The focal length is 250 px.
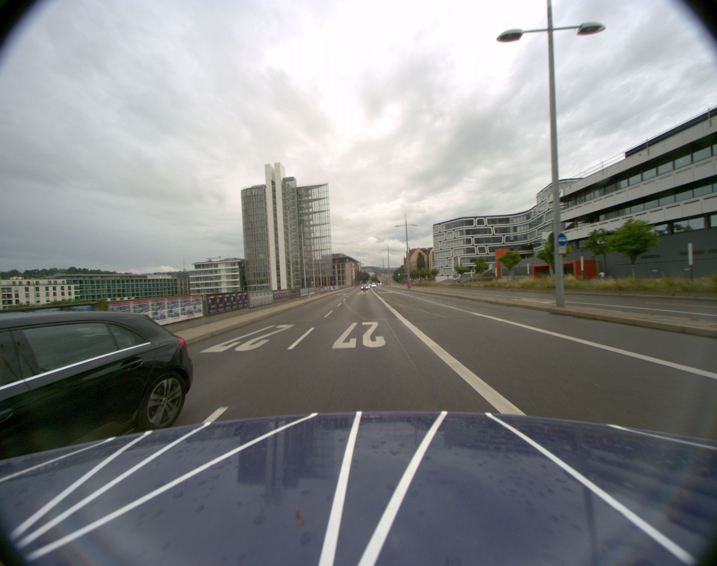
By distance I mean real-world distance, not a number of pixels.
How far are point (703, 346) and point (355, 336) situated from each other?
29.2 feet

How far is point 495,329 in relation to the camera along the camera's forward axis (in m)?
9.26

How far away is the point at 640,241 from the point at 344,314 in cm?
2502

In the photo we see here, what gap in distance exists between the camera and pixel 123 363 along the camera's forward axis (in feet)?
8.42

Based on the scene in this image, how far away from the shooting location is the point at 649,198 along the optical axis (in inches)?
1367

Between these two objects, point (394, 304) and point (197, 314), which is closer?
point (197, 314)

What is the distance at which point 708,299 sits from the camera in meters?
14.6

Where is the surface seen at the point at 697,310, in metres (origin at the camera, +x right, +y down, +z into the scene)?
(16.55, 1.22, 12.35)

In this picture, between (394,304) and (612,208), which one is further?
(612,208)

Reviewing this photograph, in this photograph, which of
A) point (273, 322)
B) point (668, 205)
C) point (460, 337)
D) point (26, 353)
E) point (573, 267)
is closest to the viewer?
point (26, 353)

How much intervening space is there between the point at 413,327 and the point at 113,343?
924 cm

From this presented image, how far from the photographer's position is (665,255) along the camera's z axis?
34402mm

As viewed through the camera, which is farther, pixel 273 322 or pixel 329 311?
pixel 329 311

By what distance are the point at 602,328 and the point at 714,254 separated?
1558 inches

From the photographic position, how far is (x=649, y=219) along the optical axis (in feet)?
113

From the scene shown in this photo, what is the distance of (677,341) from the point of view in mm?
6491

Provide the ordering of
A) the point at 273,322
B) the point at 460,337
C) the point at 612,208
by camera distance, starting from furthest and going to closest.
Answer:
the point at 612,208
the point at 273,322
the point at 460,337

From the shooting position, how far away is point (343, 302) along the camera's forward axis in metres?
22.9

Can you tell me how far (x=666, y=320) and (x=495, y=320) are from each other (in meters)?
6.02

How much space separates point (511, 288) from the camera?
34.4m

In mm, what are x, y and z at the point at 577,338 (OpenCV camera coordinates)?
(6255, 1527, 7240)

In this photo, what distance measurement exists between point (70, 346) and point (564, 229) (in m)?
73.8

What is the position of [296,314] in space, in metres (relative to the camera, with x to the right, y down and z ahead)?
(-3.81, 1.71, 15.25)
